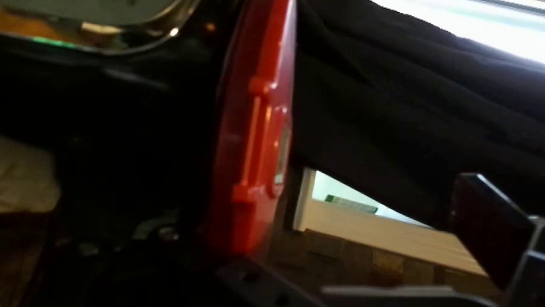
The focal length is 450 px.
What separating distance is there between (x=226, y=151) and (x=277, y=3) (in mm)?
52

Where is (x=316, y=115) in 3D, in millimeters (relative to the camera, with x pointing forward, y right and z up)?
(739, 71, 62)

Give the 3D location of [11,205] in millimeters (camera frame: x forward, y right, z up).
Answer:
(257, -155, -31)

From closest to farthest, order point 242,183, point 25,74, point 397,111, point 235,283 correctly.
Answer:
1. point 235,283
2. point 242,183
3. point 25,74
4. point 397,111

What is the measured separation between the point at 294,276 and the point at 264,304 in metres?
0.618

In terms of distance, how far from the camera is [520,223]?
130 mm

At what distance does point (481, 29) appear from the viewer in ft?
3.682

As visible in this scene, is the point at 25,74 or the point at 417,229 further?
the point at 417,229

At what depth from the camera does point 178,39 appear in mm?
142

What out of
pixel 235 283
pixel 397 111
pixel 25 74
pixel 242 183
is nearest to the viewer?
pixel 235 283

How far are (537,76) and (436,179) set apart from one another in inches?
12.47

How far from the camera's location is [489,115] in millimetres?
764

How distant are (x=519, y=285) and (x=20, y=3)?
0.511 feet

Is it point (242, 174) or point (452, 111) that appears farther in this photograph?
point (452, 111)

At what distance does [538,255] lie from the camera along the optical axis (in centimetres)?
10.2

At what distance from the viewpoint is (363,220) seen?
0.728 metres

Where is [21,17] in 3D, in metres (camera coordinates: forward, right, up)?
(0.136, -0.079, 0.043)

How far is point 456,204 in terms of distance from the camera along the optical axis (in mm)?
162

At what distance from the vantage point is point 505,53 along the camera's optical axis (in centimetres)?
88.7

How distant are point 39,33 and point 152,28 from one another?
0.116 ft

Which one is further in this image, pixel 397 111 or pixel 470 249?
pixel 397 111

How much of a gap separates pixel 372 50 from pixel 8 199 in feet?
2.110

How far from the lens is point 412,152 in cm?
72.5
